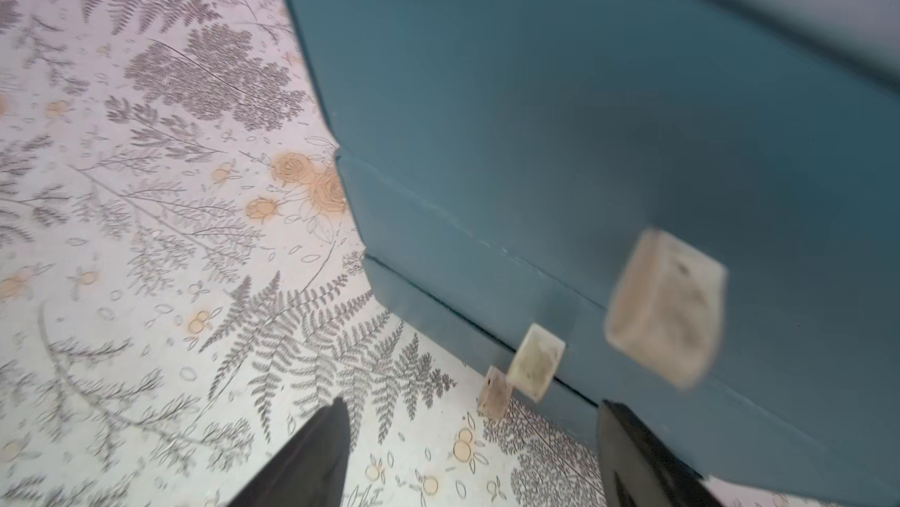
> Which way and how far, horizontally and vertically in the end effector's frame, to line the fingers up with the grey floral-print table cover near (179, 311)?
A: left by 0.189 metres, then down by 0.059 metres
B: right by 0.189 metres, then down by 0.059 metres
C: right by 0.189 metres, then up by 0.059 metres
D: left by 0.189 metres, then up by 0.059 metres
A
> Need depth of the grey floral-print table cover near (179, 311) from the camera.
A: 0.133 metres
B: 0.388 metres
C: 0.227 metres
C
